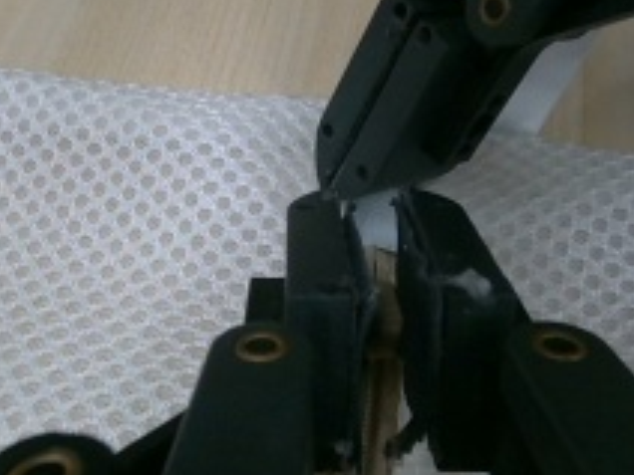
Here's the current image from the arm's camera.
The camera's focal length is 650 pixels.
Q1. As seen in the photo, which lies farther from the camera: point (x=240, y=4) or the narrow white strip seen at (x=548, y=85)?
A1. Point (x=240, y=4)

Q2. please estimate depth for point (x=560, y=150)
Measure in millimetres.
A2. Approx. 123 mm

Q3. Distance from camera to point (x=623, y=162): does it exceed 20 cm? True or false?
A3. False

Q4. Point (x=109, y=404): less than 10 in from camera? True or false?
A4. True

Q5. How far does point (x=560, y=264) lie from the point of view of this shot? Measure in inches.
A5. Approx. 4.6 in

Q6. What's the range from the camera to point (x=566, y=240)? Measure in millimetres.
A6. Approx. 118 mm

